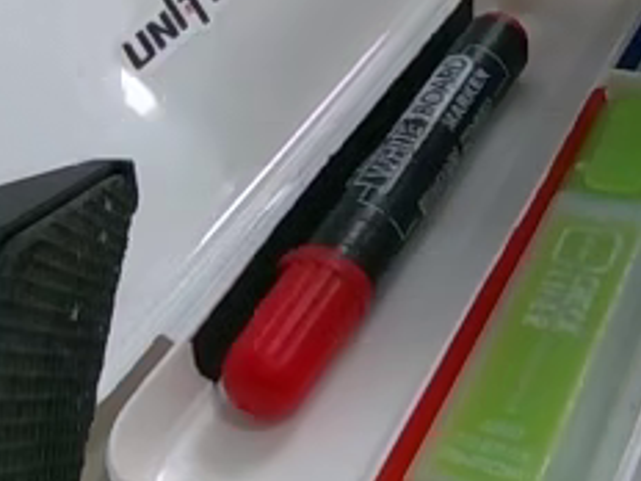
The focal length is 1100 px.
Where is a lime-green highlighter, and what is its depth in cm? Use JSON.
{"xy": [501, 468], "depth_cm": 17.6}
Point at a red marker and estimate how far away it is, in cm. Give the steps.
Location: (316, 302)
Edge pixels: (345, 194), (410, 236)
Size in pixels = √((410 - 345)² + (236 - 194)²) = 77 px
Actual size ≈ 1.6 cm
Distance = focal length × actual size / size in pixels = 1100 × 1.6 / 77 = 22.9 cm
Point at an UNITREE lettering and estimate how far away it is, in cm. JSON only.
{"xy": [189, 9], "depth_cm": 24.3}
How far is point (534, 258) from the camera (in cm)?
21.3
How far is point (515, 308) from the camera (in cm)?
20.4
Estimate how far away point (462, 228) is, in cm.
24.2
